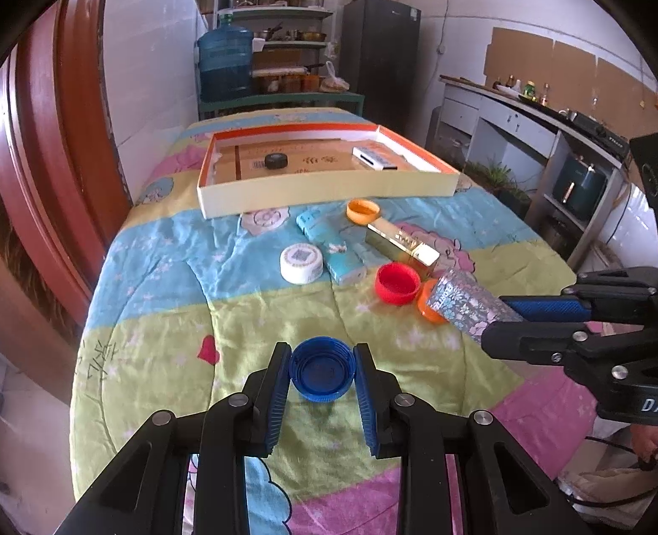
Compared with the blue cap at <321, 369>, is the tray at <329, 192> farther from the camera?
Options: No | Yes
Yes
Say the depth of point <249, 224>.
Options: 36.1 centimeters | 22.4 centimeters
22.4 centimeters
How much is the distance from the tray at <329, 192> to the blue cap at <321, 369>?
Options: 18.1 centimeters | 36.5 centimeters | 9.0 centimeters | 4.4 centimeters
18.1 centimeters
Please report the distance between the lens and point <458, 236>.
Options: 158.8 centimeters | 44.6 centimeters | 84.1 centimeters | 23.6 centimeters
23.6 centimeters
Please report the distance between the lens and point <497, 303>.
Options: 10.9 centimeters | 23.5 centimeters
10.9 centimeters
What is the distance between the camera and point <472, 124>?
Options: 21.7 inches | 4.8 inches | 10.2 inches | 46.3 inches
46.3 inches
